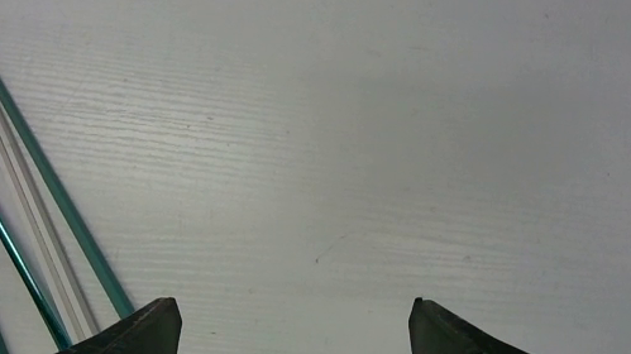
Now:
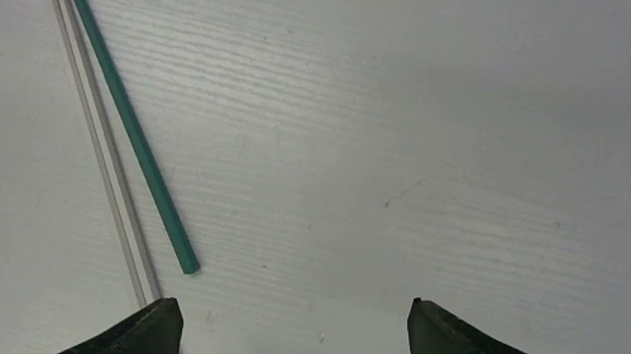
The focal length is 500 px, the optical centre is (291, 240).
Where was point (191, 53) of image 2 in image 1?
[122, 147]
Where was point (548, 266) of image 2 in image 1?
[465, 296]
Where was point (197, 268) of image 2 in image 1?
hidden
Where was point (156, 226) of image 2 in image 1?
[106, 310]
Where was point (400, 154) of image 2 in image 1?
[322, 215]
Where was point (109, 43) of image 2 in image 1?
[43, 145]
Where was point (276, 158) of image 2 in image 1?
[211, 232]
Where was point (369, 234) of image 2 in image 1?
[305, 290]
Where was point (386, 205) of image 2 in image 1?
[316, 261]
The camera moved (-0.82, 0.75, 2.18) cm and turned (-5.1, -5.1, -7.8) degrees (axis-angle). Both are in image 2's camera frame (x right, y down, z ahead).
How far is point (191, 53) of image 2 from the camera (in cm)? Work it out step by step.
Same point in image 1: (122, 147)
Lens distortion: small
Corrected for the turn = (122, 147) rotated by (5.1, 5.1, 7.8) degrees = (184, 84)
Shift in y = 84 - 53 = 31 px
Pixels from centre = 84 - 240 = -156 px
Depth = (focal length * move down - pixels from centre * move ahead) / shift = (500 * 0.75 - (-156) * 2.18) / 31 = (375 - (-340.08)) / 31 = 715.08 / 31 = 23.1 cm
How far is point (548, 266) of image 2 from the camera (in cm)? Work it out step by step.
Same point in image 1: (465, 296)
Lens distortion: small
Corrected for the turn = (465, 296) rotated by (5.1, 5.1, 7.8) degrees = (508, 279)
Shift in x = 508 - 548 = -40 px
Pixels from centre = 508 - 291 = 217 px
Depth = (focal length * move right - pixels from centre * move ahead) / shift = (500 * (-0.82) - 217 * 2.18) / (-40) = (-410 - 473.06) / (-40) = -883.06 / (-40) = 22.1 cm
